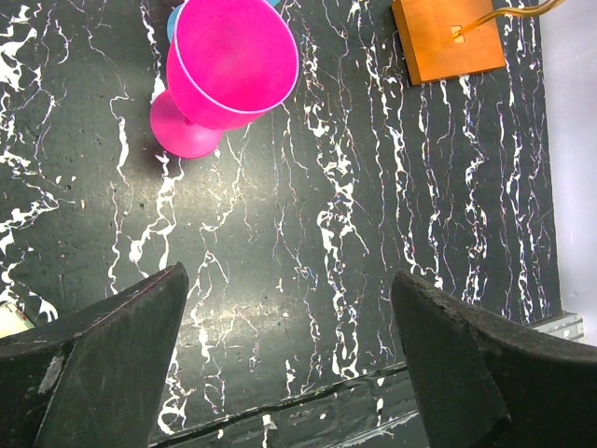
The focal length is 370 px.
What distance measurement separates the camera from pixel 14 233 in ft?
1.009

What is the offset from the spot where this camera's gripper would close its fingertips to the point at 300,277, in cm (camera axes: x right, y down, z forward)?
(1.2, 4.2, 28.6)

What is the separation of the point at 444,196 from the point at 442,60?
20.2cm

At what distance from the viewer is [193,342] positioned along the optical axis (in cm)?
37.4

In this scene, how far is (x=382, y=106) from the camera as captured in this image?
505mm

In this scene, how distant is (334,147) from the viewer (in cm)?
46.5

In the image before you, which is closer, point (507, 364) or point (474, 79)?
point (507, 364)

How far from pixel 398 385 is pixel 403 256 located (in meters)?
0.179

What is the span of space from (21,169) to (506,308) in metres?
0.700

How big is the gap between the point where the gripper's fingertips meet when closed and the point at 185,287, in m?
0.042

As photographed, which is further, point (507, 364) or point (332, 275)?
point (332, 275)

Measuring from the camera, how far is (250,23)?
0.847 feet

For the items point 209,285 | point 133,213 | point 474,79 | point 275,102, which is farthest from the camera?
point 474,79

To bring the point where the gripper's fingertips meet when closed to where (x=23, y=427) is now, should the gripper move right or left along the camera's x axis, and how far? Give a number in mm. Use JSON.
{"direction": "left", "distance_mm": 45}

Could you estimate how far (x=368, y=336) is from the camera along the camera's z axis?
1.571 feet

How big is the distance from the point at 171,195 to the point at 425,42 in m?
0.421

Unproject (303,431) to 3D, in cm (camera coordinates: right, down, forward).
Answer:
(1.4, 24.3, 43.1)

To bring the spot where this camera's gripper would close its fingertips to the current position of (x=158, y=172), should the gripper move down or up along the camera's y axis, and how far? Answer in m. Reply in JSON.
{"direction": "up", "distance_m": 0.073}

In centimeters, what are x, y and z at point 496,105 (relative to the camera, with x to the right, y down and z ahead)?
(35.5, -20.9, 62.7)

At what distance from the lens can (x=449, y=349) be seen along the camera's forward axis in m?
0.094

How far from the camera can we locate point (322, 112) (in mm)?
458

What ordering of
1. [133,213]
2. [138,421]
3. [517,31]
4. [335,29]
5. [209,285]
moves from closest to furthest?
[138,421] → [133,213] → [209,285] → [335,29] → [517,31]

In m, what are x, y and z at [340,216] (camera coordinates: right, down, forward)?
(0.062, -0.013, 0.465)

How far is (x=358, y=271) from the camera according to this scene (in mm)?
475

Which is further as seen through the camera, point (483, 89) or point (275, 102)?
point (483, 89)

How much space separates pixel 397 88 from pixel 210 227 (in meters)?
0.336

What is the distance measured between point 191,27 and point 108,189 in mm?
173
